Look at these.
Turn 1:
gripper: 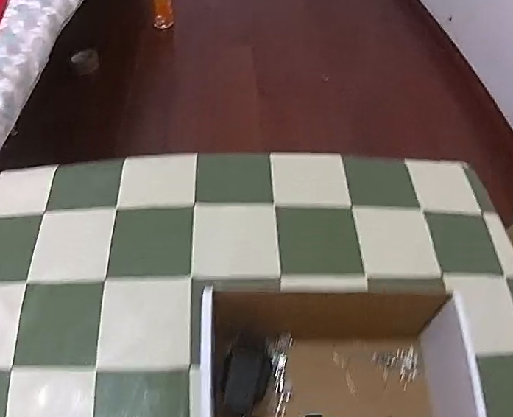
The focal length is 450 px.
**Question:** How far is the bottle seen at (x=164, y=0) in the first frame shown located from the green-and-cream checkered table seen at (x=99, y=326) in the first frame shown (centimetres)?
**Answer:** 145.1

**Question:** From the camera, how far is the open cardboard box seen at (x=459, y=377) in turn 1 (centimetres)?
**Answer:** 27.8

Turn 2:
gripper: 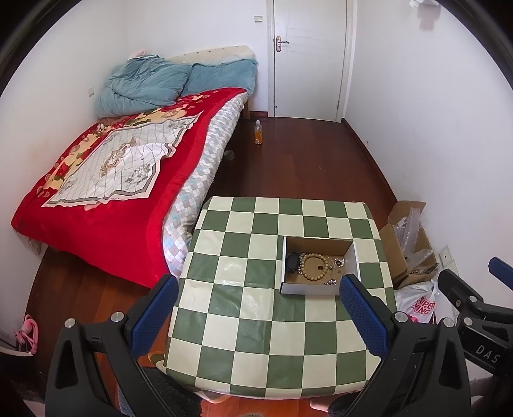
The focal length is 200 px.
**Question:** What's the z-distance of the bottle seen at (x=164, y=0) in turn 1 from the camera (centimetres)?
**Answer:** 149.4

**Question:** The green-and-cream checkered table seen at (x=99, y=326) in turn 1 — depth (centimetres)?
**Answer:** 34.4

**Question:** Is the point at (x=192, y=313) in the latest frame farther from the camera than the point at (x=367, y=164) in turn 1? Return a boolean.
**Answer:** False

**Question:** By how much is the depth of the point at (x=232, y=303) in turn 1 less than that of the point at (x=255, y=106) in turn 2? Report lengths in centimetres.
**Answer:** 186.8

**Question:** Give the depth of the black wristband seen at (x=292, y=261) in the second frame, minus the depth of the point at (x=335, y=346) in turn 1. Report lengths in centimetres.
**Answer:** 10.3

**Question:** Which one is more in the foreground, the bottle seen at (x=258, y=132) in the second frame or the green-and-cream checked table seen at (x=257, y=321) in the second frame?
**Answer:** green-and-cream checked table

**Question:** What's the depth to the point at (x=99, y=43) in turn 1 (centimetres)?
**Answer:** 149.9

